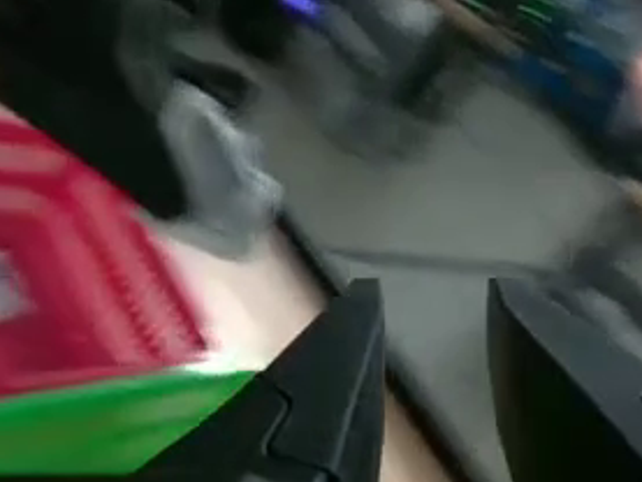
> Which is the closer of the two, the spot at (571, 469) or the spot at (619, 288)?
the spot at (571, 469)
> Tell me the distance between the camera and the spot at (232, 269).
about 0.53 m
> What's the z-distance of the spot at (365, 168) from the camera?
about 3.57 m
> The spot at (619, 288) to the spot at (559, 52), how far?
about 1.42 m
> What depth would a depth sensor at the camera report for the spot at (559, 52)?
about 3.69 m
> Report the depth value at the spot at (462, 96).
about 3.74 m
